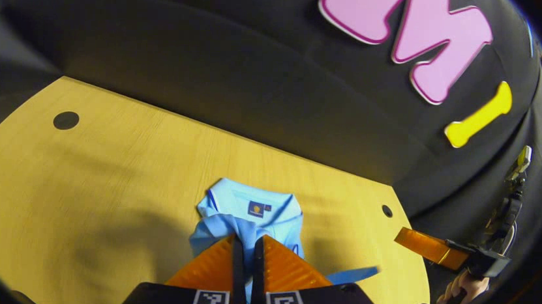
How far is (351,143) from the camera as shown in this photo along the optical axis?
0.442m

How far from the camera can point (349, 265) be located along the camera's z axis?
31.8 centimetres

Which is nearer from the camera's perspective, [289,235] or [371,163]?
[289,235]

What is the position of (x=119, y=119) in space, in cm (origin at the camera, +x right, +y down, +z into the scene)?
(-29.1, -6.9, 32.0)

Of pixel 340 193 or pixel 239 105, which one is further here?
pixel 340 193

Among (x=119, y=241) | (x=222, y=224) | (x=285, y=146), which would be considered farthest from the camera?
(x=285, y=146)

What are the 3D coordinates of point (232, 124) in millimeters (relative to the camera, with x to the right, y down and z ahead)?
(-77, -63, 413)

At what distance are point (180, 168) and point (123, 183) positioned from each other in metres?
0.103

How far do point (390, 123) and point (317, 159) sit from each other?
0.652 ft

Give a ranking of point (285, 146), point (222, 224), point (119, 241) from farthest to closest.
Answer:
point (285, 146)
point (119, 241)
point (222, 224)

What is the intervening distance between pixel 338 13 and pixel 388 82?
16.4 centimetres

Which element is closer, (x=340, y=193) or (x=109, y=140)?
(x=109, y=140)

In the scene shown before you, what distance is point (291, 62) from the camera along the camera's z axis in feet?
0.948

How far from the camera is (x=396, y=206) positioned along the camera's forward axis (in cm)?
55.9

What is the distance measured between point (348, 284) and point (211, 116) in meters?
0.388

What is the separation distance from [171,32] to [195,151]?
24.2cm

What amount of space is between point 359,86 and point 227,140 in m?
0.287

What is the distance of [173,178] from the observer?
0.996 feet

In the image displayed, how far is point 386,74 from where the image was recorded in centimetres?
29.5

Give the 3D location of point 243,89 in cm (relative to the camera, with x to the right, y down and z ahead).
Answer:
(-4.5, -11.9, 33.4)

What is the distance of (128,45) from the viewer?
0.232 m

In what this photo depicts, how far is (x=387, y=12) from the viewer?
0.661 ft

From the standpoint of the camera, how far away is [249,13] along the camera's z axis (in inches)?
8.54
